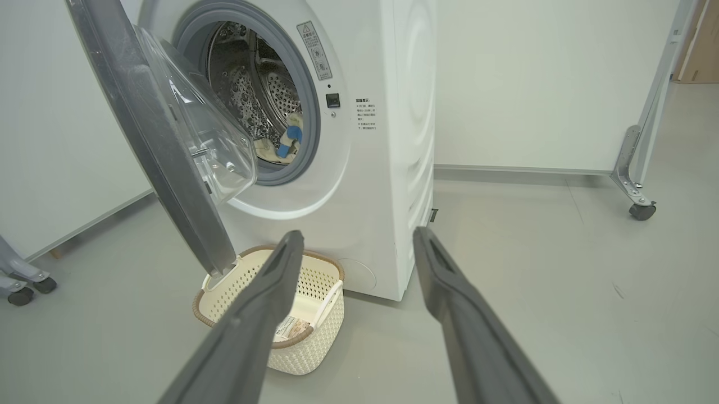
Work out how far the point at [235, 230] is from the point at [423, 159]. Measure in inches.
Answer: Approximately 19.6 inches.
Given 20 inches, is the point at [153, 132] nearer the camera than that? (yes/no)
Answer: Yes
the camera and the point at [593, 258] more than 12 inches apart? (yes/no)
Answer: Yes
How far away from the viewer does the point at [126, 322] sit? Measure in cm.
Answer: Estimated at 69.3 centimetres.
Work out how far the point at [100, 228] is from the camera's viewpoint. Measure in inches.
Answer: Estimated at 45.6 inches.
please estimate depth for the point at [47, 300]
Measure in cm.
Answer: Roughly 80.5 centimetres from the viewpoint.
